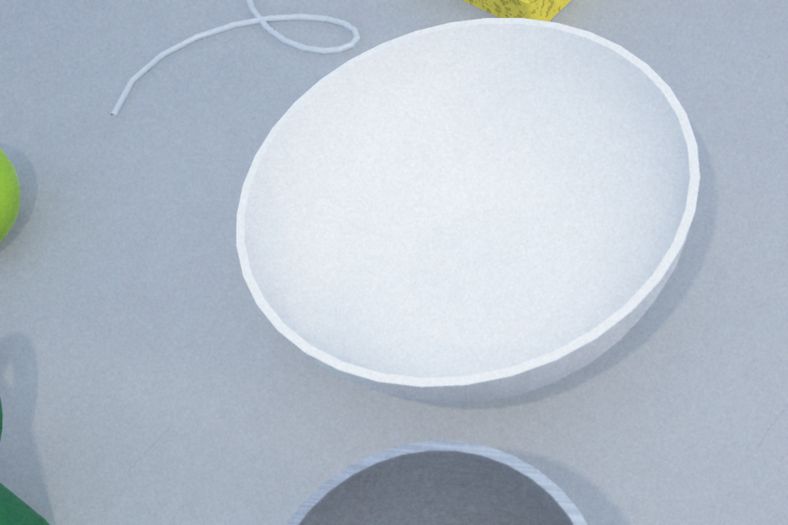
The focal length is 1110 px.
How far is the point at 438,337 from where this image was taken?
410mm

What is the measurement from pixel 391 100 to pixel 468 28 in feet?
0.136

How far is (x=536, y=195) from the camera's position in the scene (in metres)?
0.436

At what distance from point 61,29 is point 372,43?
17.7 centimetres

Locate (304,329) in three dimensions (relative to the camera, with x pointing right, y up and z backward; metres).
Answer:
(-0.031, -0.023, -0.385)

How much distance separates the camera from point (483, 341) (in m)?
0.405

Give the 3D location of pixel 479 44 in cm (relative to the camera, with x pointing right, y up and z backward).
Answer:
(3.3, 8.3, -42.6)

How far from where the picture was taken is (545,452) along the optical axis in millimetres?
378

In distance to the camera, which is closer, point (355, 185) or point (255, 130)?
point (355, 185)

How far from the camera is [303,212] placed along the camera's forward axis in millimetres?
423

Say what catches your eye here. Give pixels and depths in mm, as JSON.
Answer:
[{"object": "bowl", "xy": [469, 209], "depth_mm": 442}]

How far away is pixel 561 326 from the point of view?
399mm

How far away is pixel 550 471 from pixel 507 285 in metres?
0.076

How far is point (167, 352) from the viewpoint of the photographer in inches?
17.39

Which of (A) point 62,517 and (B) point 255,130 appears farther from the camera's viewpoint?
(B) point 255,130

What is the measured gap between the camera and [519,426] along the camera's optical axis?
386 millimetres

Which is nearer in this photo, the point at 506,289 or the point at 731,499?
the point at 731,499

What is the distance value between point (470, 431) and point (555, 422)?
0.030m
